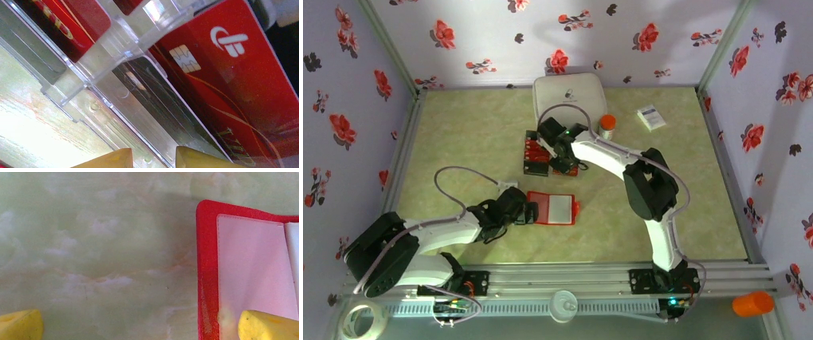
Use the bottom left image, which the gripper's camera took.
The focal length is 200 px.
Operator: If the gripper were to line up with the card holder at pixel <253, 276>, would it shift left or right?
Robot: right
